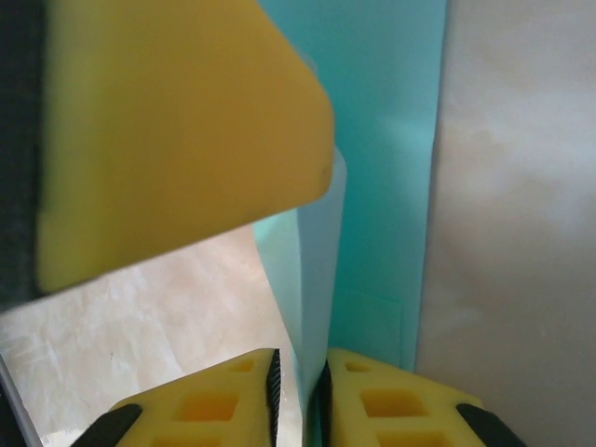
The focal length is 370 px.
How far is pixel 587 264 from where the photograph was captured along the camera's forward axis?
2.53 inches

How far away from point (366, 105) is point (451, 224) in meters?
0.035

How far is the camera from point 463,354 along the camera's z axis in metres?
0.076

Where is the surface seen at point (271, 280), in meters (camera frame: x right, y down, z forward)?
(-0.008, 0.015, 0.105)

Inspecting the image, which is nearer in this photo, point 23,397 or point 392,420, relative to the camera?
point 392,420

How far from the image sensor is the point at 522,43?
71 mm

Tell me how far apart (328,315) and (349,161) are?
3.9 cm

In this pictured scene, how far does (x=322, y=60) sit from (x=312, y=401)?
8.6 centimetres

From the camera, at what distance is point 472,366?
0.075m

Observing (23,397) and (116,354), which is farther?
(23,397)

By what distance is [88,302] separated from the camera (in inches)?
7.30

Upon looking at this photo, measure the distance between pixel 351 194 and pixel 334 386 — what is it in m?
0.045

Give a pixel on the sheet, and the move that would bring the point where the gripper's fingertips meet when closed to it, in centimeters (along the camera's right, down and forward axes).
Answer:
[391,140], offset (2.1, -5.6, -0.7)

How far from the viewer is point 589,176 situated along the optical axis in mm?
64

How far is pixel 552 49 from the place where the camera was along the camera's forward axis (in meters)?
0.068

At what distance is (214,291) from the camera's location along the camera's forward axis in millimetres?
125

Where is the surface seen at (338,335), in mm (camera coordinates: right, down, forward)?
(10, 28, 94)

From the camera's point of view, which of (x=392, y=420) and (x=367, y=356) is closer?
(x=392, y=420)
